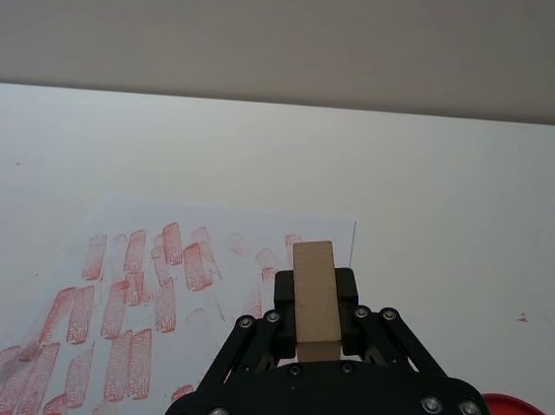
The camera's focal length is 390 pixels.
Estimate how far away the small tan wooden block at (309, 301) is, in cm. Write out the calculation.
Real size: about 1.8 cm
Edges: (293, 302), (338, 300)
Apparent size = sqrt((338 - 293)^2 + (302 - 300)^2) = 45 px
Depth = focal length * real size / apparent size = 390 * 1.8 / 45 = 15.6 cm
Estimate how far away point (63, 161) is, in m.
0.354
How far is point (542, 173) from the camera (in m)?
0.301
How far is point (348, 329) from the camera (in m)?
0.149
